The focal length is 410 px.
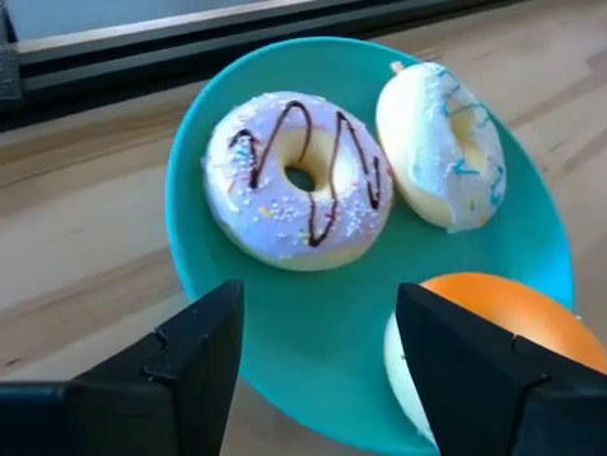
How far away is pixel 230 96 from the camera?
7.17 inches

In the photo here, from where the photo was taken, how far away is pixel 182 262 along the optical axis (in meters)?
0.141

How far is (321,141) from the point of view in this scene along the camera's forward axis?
17.9 centimetres

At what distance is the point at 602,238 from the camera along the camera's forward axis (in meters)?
0.266

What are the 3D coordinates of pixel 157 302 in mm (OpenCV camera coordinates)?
(-58, 29, 160)

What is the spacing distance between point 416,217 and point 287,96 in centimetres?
9.2

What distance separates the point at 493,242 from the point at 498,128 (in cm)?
6.7

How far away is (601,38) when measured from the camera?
381 mm

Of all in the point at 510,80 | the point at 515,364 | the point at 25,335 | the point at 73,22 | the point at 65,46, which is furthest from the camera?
the point at 510,80

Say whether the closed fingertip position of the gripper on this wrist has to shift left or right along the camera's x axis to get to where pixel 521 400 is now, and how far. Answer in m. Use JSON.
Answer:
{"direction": "right", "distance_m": 0.025}

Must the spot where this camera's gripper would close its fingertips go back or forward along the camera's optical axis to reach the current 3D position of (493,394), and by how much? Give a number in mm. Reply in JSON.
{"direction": "back", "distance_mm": 42}

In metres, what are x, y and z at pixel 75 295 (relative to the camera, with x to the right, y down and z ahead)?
(-0.086, 0.026, 0.151)

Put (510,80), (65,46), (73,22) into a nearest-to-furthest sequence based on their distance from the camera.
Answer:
(65,46)
(73,22)
(510,80)

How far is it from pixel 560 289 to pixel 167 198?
0.605 feet

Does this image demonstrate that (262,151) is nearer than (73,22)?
Yes

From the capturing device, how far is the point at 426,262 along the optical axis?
0.684ft

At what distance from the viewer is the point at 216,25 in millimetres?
211

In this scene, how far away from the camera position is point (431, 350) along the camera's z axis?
8.7 cm

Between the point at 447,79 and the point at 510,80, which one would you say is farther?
the point at 510,80

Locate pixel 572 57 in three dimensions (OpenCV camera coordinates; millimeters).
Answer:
(227, -143, 350)

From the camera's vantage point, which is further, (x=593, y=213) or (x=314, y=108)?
(x=593, y=213)

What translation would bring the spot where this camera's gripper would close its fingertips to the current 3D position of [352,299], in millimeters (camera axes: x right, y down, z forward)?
(15, 12, 76)

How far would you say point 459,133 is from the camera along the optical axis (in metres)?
0.207

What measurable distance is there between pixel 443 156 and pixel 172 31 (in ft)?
0.465

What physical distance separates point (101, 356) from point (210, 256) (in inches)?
2.09

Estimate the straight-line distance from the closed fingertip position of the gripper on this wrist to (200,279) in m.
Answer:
0.057

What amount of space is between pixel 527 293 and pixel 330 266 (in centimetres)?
8.0
